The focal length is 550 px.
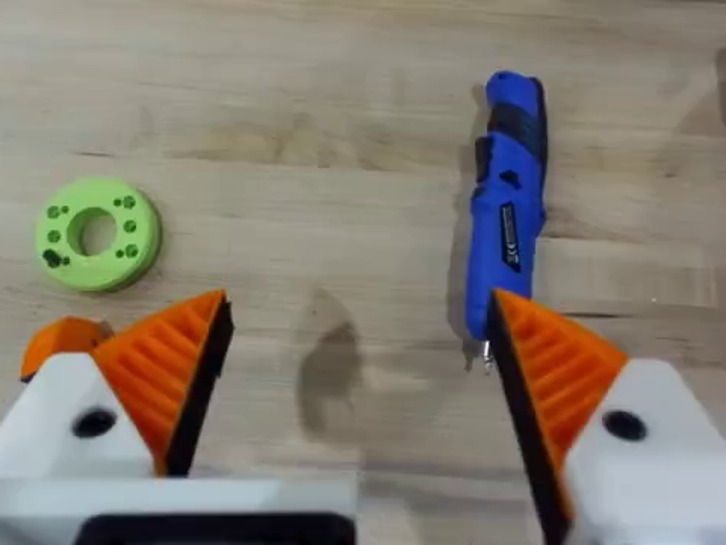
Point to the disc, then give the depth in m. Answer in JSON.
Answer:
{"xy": [97, 235], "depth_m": 0.427}

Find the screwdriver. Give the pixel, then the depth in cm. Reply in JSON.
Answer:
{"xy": [505, 191], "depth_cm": 39.6}

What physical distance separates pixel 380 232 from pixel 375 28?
6.95 inches

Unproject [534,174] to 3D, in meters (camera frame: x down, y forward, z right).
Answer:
(-0.071, 0.403, 0.124)

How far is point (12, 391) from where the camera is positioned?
40.8 centimetres

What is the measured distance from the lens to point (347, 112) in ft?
1.471

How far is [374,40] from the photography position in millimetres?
460

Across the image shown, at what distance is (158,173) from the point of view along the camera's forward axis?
1.438 ft

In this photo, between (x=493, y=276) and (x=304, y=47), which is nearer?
(x=493, y=276)

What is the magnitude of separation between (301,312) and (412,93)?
0.656 ft

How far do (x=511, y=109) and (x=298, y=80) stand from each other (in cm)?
17.3

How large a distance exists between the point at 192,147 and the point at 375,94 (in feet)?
0.508

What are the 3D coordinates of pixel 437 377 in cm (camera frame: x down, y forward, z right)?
(7.8, 41.3, 5.5)

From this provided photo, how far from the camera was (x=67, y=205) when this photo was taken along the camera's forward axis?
41.3 cm

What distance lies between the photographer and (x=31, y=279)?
42.2 cm

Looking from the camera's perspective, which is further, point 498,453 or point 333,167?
point 333,167

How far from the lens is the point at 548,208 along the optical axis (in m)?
0.436

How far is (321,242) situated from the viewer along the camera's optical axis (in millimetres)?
430

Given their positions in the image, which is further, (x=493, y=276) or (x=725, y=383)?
(x=725, y=383)
